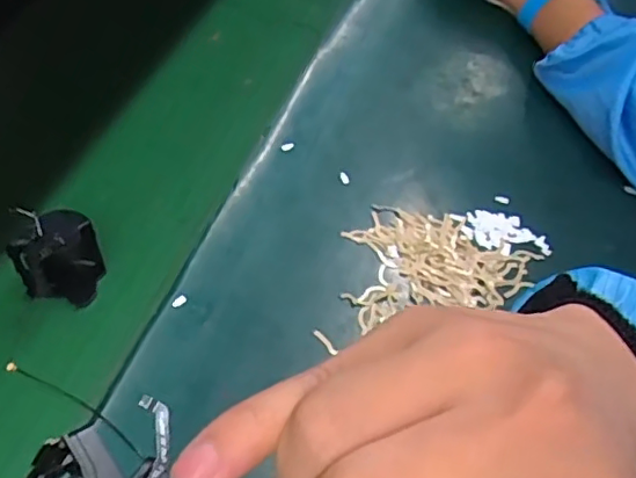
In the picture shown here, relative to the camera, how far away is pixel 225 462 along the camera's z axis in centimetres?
16.0

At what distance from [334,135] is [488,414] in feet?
1.44

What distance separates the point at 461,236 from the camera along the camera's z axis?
0.52m

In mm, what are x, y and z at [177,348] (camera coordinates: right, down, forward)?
(-97, 75, 443)

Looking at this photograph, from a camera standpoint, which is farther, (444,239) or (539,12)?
(539,12)

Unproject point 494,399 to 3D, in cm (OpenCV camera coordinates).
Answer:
(4.0, 3.7, 15.2)

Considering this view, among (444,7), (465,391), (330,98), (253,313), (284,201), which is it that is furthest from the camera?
(444,7)

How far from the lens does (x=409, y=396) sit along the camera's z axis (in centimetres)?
15.8

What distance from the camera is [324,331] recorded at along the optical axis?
46.8cm

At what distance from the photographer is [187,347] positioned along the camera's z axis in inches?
17.52

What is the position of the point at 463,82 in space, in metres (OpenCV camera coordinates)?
(0.140, -0.150, 0.621)

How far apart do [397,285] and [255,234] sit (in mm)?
117

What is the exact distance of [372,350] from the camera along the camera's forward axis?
17.3cm

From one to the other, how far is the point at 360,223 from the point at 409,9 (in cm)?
27.6

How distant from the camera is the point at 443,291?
49.0cm

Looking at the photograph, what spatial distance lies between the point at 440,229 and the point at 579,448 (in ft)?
1.25

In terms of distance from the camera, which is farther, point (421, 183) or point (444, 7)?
point (444, 7)

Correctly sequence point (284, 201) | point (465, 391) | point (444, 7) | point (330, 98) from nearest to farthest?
point (465, 391)
point (284, 201)
point (330, 98)
point (444, 7)

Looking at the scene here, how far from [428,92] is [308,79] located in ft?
0.37

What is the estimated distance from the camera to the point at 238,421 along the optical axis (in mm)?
163

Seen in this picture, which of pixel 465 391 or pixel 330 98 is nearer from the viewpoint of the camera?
pixel 465 391

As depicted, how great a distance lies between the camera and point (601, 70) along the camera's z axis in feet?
1.82

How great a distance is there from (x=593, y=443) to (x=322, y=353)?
1.031ft
